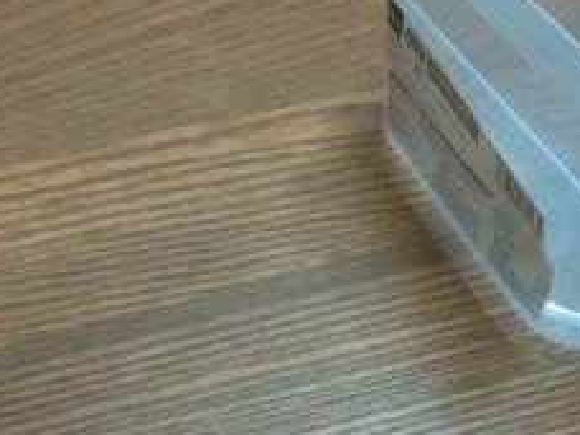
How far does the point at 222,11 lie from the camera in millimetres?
346

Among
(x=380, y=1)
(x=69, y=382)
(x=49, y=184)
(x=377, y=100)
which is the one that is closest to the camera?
(x=69, y=382)

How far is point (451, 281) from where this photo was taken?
0.262 m

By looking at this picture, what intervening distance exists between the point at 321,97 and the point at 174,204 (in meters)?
0.074

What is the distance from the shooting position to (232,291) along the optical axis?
0.257 m

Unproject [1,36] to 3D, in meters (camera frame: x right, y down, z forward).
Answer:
(-0.120, -0.075, 0.332)

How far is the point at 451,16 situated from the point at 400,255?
0.080 meters

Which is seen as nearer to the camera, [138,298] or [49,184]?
[138,298]

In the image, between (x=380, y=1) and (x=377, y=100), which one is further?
(x=380, y=1)

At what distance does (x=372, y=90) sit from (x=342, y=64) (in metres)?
0.018

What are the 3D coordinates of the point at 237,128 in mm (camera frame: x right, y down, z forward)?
(-20, -33, 302)

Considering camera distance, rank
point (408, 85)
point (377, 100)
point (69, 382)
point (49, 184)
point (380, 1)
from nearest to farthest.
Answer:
point (69, 382) < point (408, 85) < point (49, 184) < point (377, 100) < point (380, 1)

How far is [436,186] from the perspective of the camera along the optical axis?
0.898ft

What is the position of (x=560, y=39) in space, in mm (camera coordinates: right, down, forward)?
(58, -39, 182)

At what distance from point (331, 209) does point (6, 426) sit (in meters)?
0.123

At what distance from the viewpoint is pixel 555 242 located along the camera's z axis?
0.706 feet

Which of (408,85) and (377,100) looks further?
(377,100)

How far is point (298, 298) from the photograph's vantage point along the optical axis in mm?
256

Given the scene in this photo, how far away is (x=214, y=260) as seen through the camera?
0.264 metres

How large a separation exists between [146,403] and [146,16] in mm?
177

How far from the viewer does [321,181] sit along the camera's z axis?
28.7 centimetres

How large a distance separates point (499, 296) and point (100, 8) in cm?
20.3

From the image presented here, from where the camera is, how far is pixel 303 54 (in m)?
0.329
